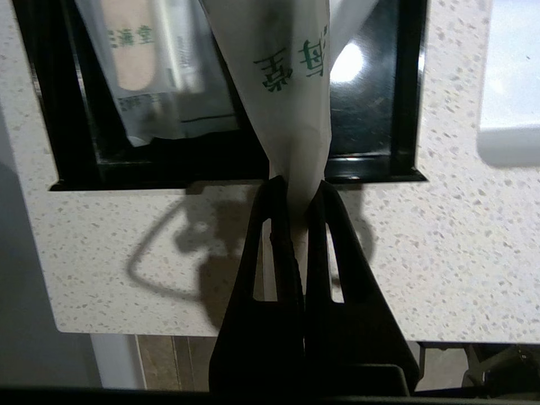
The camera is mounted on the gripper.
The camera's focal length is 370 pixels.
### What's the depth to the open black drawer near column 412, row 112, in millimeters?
185 mm.

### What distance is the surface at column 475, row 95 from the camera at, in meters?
0.218 m.

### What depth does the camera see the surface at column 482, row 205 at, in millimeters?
236 mm.

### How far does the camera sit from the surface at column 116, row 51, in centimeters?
20.3 cm.

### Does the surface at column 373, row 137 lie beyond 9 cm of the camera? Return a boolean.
True

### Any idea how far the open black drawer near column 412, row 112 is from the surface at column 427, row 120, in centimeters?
4.7 cm.

